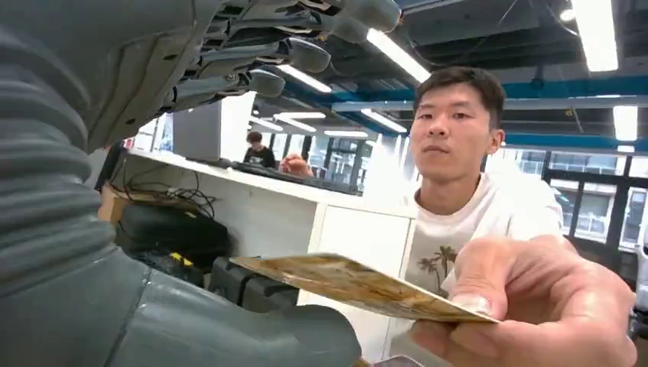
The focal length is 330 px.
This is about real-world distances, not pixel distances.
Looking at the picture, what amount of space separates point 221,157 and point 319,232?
287mm

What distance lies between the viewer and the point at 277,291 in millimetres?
416

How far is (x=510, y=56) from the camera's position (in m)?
2.828

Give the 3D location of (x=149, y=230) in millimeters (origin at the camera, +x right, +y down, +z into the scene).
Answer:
(-359, 81, 643)

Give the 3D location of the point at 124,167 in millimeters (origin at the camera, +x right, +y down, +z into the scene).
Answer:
(-584, -61, 919)

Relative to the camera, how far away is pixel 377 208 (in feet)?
1.389

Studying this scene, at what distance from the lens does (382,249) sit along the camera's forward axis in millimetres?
455

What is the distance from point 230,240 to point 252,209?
0.318 ft

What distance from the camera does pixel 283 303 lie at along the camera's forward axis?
0.391 m

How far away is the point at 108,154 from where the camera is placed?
37.19 inches

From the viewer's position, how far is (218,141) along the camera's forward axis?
1.856ft

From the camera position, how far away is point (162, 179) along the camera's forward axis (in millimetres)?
985

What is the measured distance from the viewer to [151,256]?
587 millimetres

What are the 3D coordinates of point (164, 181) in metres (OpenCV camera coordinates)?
(-0.503, -0.024, 0.986)
